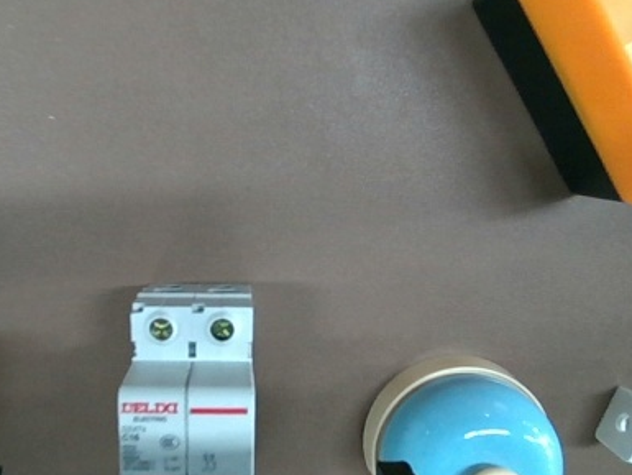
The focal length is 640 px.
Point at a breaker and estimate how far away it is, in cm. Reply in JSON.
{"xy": [186, 393], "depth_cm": 16.6}
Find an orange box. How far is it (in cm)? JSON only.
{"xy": [619, 32], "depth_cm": 15.1}
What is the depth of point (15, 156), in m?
0.219
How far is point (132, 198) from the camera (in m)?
0.220
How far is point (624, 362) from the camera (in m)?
0.226
